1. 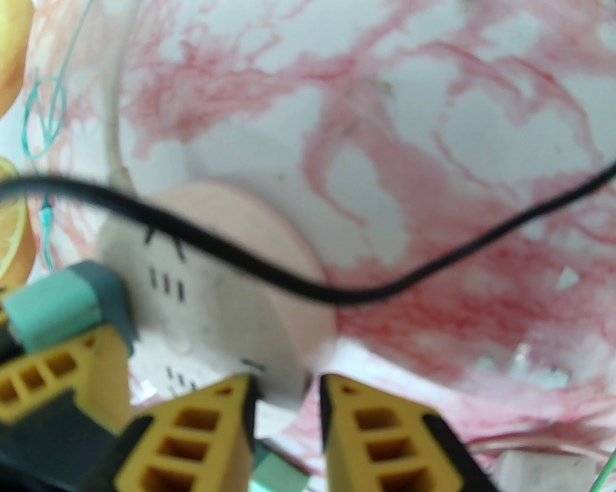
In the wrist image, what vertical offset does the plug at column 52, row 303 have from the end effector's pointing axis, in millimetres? up 28 mm
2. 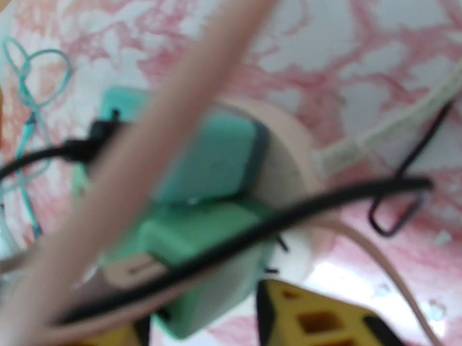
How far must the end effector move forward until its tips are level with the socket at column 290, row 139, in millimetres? 46 mm
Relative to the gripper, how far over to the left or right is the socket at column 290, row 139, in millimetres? right 29 mm
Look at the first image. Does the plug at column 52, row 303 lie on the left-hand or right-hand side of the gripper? left
